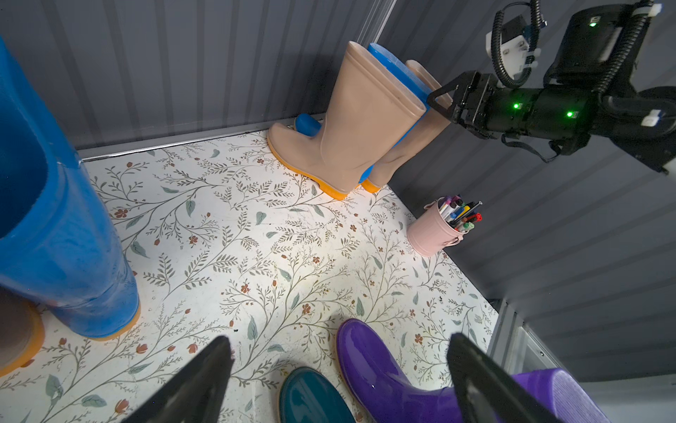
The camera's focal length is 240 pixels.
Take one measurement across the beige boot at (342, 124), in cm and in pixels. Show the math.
True span ≈ 27.1 cm
Endpoints: (298, 172), (390, 73)
Span in pixels = √((390 - 298)² + (172 - 73)²) = 135 px
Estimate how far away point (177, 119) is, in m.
0.478
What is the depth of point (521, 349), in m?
0.574
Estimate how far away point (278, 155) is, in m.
0.554
